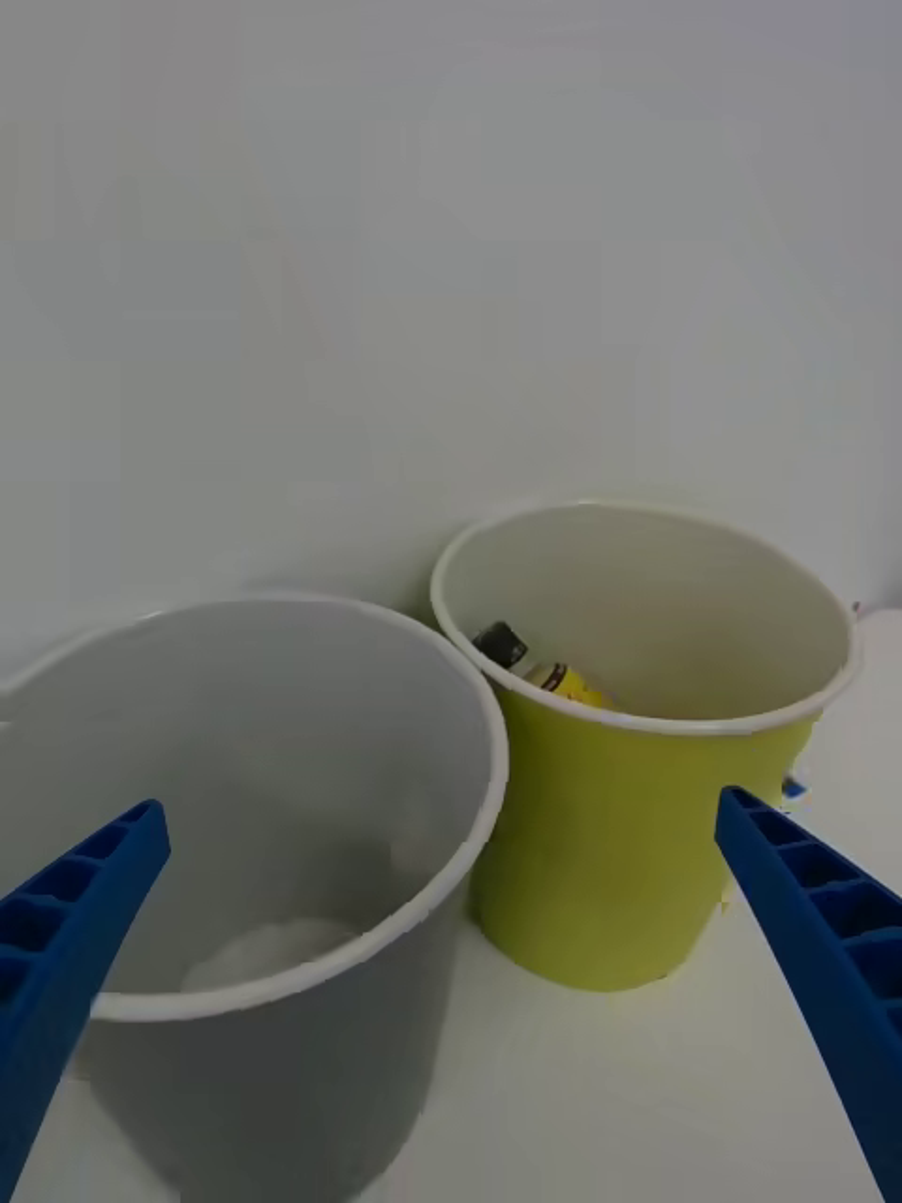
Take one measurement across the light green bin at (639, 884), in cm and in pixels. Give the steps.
Actual size ≈ 26.8 cm
Edge pixels: (627, 507), (689, 954)
Size in the image = √((689 − 627)² + (954 − 507)²) = 451 px
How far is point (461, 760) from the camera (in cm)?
31.7
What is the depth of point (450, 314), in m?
0.367
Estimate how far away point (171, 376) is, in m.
0.310
